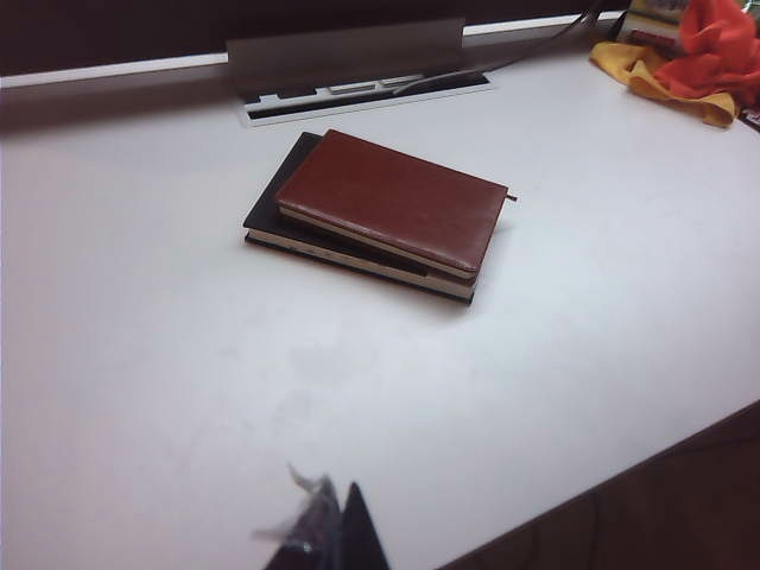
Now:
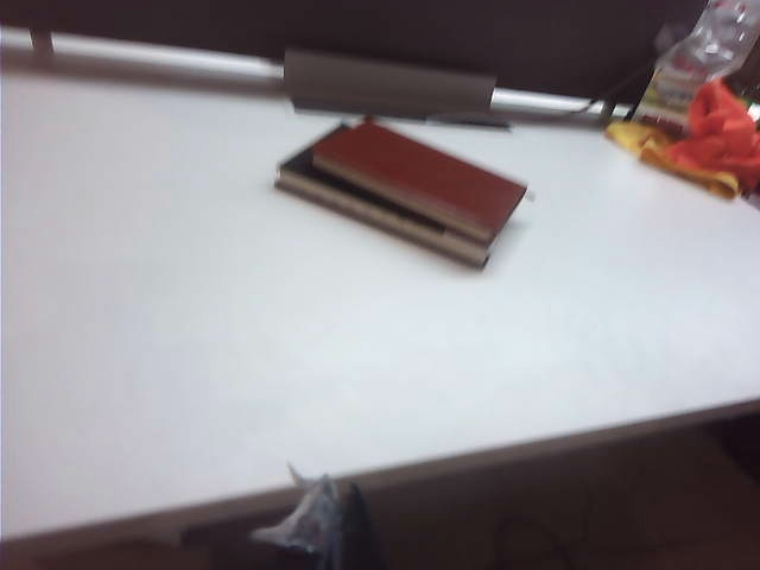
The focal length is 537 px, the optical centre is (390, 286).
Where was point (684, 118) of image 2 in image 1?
[676, 31]
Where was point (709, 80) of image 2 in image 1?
out of view
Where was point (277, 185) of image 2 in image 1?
[246, 239]
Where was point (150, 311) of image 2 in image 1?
[148, 451]
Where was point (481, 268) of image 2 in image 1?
[470, 302]
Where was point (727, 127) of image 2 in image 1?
[723, 38]
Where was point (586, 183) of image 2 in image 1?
[572, 142]
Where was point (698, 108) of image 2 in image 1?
[691, 21]
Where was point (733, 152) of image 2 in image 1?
[730, 66]
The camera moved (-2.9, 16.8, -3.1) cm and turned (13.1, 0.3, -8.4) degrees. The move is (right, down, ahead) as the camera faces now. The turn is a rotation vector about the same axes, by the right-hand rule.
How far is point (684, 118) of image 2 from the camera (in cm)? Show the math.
Match in image 1: (676, 31)
Lens distortion: small
Corrected for the turn = (676, 31) rotated by (-13.1, -0.3, 8.4) degrees = (676, 209)
Disparity in y = 209 - 118 = 91 px
Pixels from centre = 209 - 286 = -77 px
Depth = (focal length × move down - pixels from centre × move ahead) / disparity = (537 × 16.8 - (-77) × (-3.1)) / 91 = (9021.6 - 238.7) / 91 = 8782.9 / 91 = 96.5 cm
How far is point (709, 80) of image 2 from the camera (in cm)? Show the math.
Match in image 1: out of view, so can't triangulate
Estimated depth ≈ 95.8 cm
